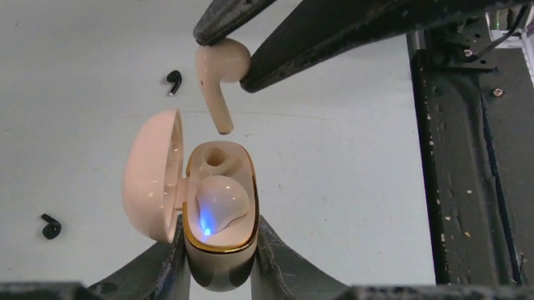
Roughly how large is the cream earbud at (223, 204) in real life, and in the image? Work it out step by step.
Actual size ≈ 1.5 cm
Edges: (199, 207), (249, 201)
Size in the image = √((249 − 199)² + (207 − 201)²) = 50 px
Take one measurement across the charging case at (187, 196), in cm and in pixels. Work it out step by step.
Actual size ≈ 4.2 cm
Edges: (127, 162), (257, 236)
Size in the image = √((257 − 127)² + (236 − 162)²) = 150 px
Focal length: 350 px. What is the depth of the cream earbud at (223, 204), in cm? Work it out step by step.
Depth = focal length × actual size / size in the image = 350 × 1.5 / 50 = 10.5 cm
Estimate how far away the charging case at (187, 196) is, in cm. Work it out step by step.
Depth = focal length × actual size / size in the image = 350 × 4.2 / 150 = 9.8 cm
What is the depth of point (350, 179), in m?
0.359
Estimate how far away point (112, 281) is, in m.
0.081
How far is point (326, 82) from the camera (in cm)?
41.1
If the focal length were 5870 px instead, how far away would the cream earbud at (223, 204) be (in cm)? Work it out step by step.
Depth = focal length × actual size / size in the image = 5870 × 1.5 / 50 = 176.1 cm
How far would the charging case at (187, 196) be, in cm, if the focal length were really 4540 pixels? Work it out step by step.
Depth = focal length × actual size / size in the image = 4540 × 4.2 / 150 = 127.1 cm
